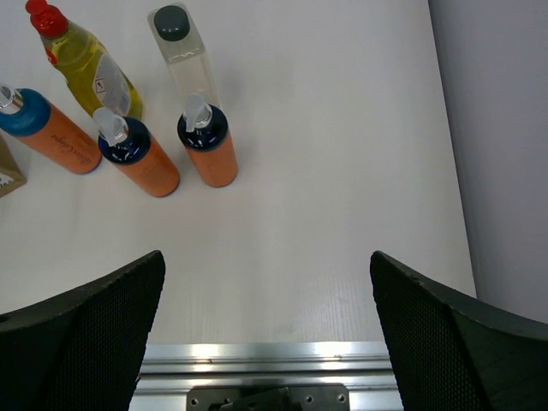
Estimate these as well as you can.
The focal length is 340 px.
1. Say whether the arm needs to shift left or right to align with the slim yellow bottle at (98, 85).
left
2. How far is it, along the gripper's heading, from the fingertips to the slim yellow bottle, in cm? Just the number.
29
